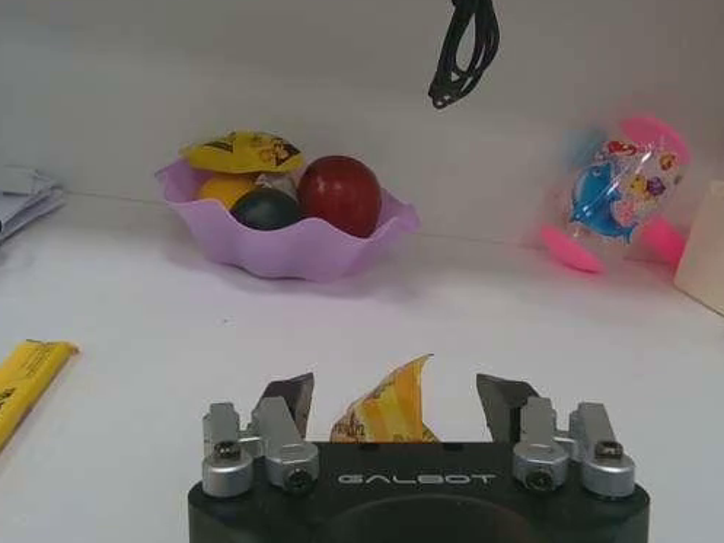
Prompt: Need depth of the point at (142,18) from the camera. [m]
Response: Approximately 0.506 meters

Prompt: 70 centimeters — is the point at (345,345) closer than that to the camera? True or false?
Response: True

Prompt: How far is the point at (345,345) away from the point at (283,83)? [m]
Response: Approximately 0.300 meters

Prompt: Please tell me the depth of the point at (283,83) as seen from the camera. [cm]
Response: Approximately 55.1 centimeters

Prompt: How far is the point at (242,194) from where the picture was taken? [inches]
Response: Approximately 18.3 inches

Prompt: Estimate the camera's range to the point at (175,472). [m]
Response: Approximately 0.244 meters

